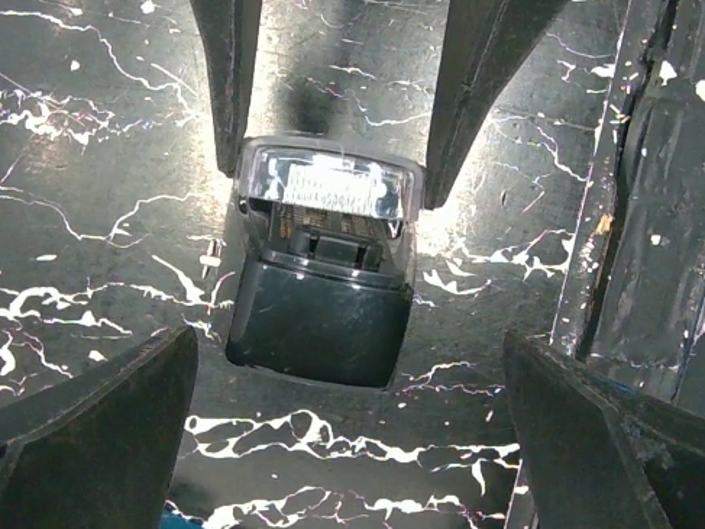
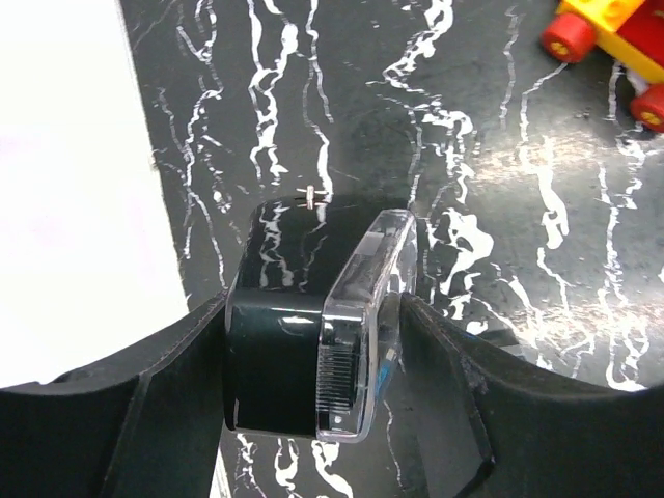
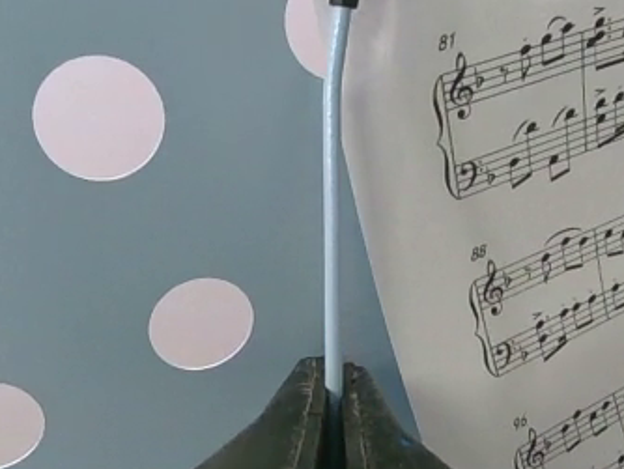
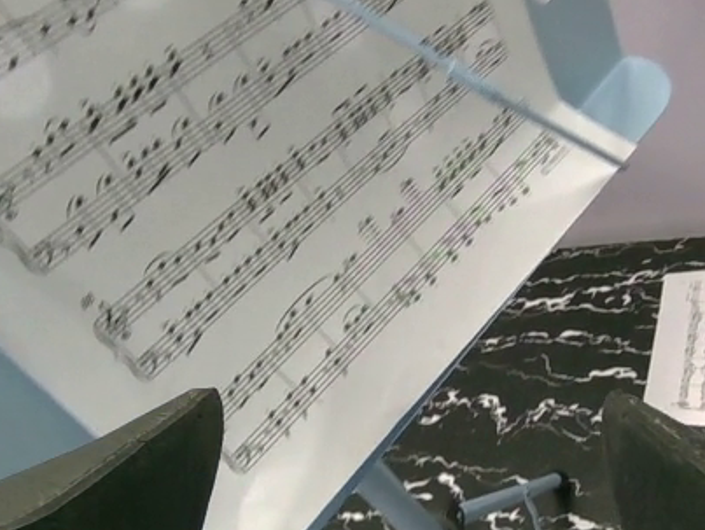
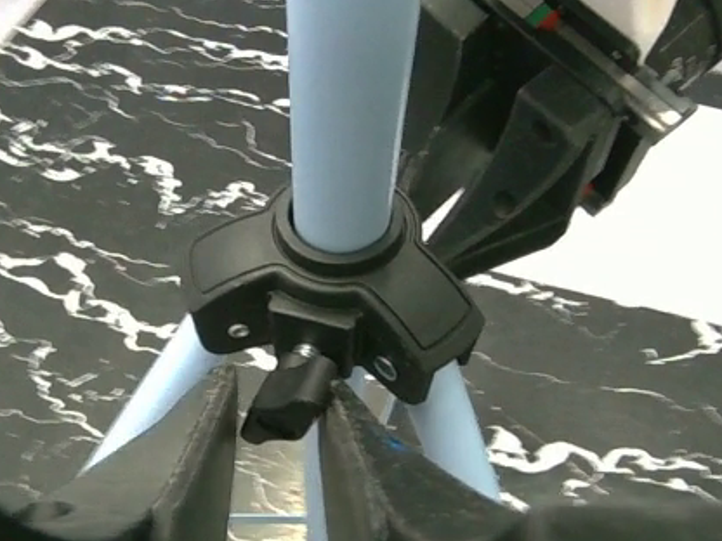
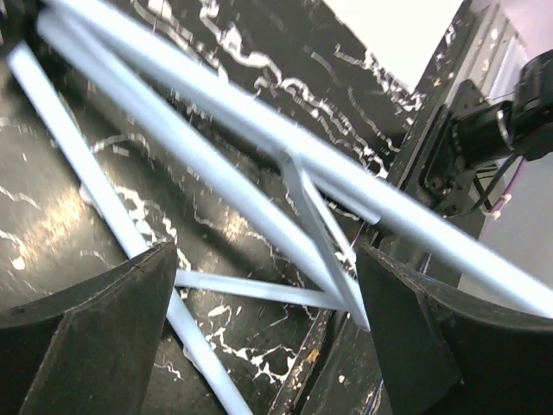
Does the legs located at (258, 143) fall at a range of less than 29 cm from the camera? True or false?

true

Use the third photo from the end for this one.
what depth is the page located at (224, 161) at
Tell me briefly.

Roughly 20.7 cm from the viewpoint.

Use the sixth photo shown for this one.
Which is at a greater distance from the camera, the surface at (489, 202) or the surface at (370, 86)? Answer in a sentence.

I think the surface at (489, 202).

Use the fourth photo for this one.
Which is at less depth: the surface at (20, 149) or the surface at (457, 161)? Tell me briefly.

Should be the surface at (20, 149).

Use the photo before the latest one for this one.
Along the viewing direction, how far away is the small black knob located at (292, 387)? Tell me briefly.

12.6 cm or so.

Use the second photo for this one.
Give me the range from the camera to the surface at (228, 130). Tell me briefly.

Around 32.3 cm.

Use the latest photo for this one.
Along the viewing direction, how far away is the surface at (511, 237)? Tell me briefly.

Maybe 45.1 cm.

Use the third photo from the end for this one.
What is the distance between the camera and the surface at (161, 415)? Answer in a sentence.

It's 12.4 cm away.

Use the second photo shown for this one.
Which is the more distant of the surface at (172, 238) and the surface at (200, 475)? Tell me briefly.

Probably the surface at (172, 238).

